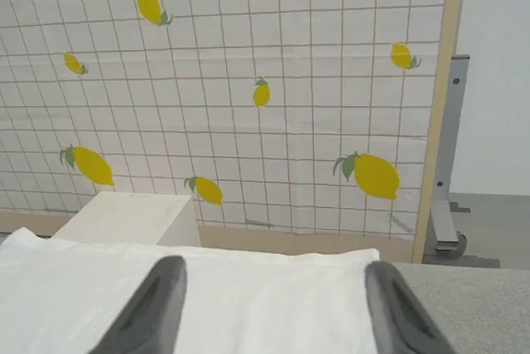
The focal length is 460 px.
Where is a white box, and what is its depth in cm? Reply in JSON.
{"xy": [121, 218], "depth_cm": 92.5}
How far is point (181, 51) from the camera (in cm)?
80.5
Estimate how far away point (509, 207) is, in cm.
100.9
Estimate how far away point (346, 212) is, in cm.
89.8
